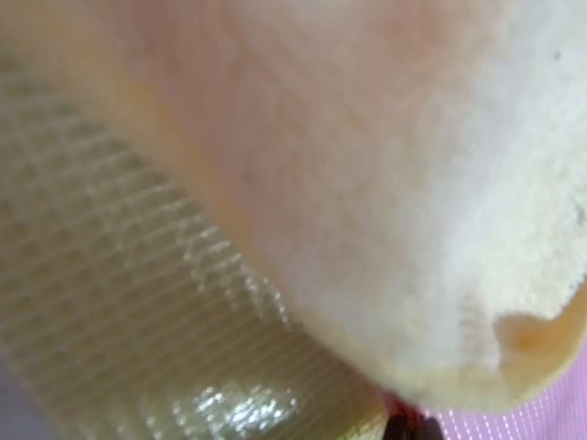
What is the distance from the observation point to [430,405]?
98 millimetres

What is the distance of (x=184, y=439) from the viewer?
0.277ft

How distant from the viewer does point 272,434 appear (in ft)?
0.300

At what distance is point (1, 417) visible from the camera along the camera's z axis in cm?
7.0

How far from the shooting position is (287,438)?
93mm

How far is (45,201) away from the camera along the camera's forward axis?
0.063 metres

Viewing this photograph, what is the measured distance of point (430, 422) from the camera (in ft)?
0.285
